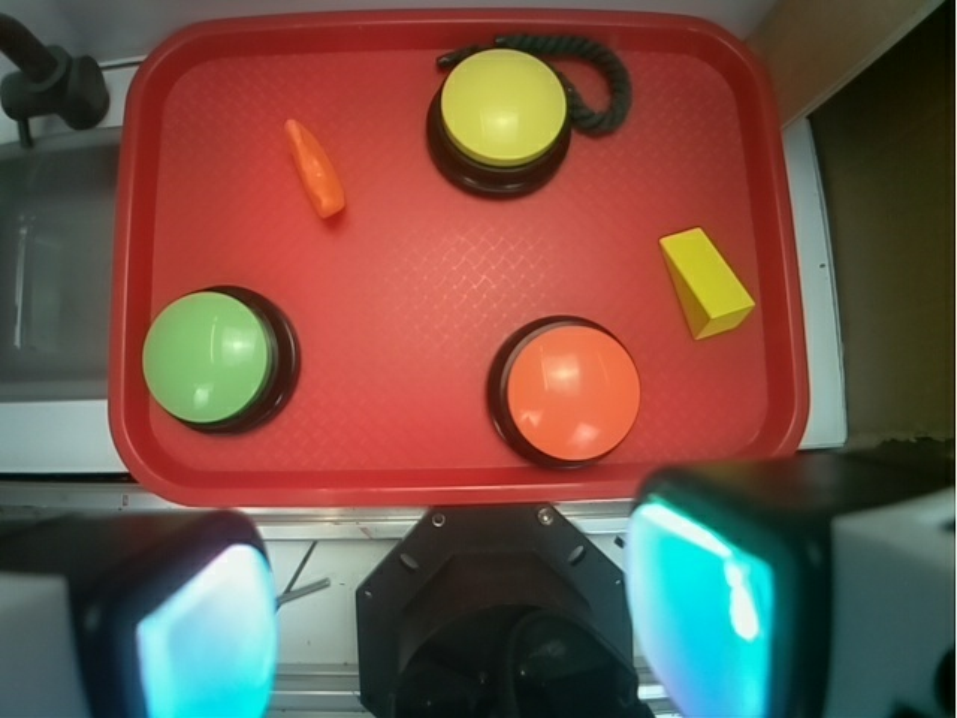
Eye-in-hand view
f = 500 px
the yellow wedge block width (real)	4 centimetres
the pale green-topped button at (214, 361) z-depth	26 centimetres
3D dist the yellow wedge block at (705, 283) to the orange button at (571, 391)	12 centimetres
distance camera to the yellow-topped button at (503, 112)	29 centimetres
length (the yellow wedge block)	7 centimetres
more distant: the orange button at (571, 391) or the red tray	the red tray
